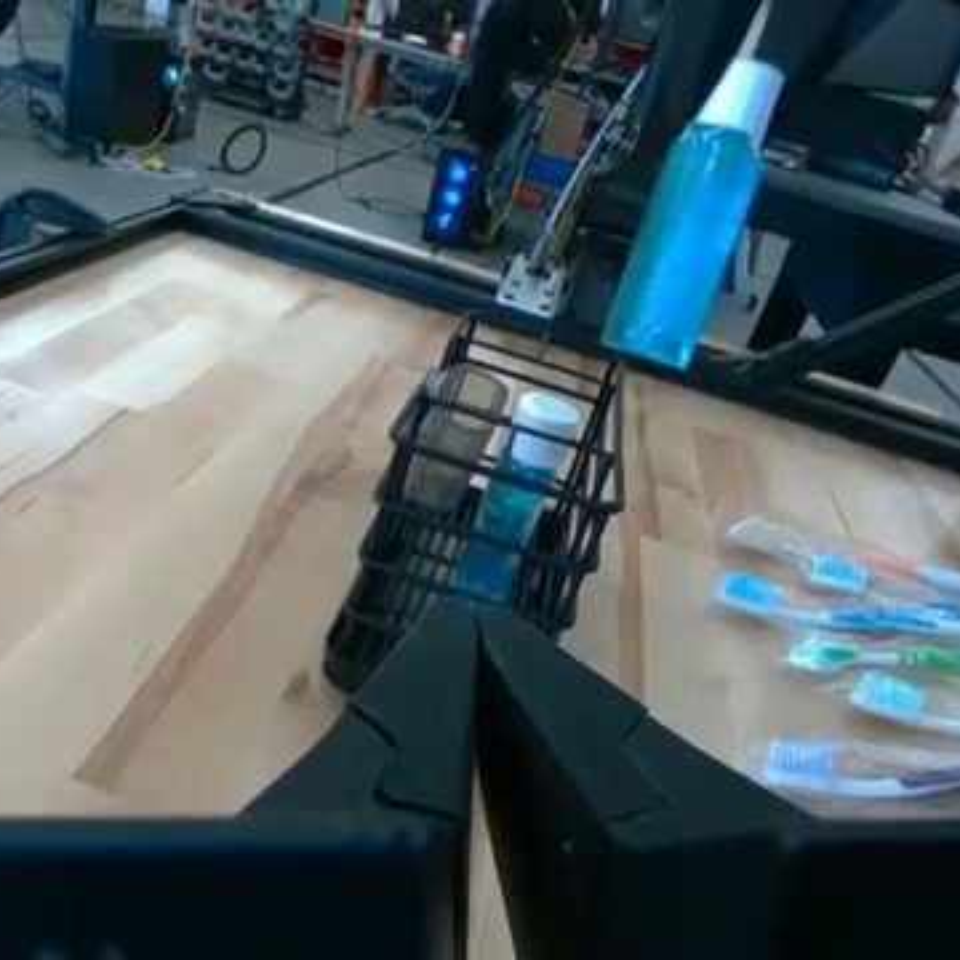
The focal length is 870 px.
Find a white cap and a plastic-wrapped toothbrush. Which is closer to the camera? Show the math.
White cap: at (748, 92), depth ≈ 25.4 cm
Plastic-wrapped toothbrush: at (897, 702), depth ≈ 38.9 cm
Comparison: 25.4 < 38.9
Answer: white cap
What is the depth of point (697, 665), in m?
0.39
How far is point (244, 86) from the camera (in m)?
3.94
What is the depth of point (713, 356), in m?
0.70
